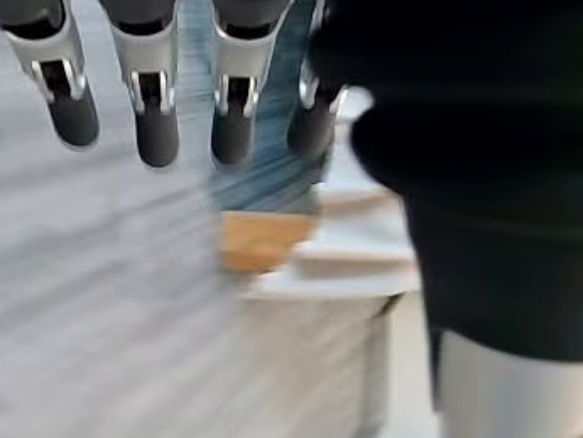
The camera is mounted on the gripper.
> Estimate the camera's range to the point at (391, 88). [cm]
8.0 centimeters.
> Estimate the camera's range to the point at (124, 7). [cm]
13.3 centimeters.
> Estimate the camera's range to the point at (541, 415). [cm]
14.4 centimeters.
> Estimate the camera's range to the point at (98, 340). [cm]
77.4 centimeters.
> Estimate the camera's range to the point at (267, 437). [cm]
122.9 centimeters.
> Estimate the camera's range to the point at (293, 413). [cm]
133.8 centimeters.
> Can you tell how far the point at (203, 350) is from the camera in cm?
100.4 centimeters.
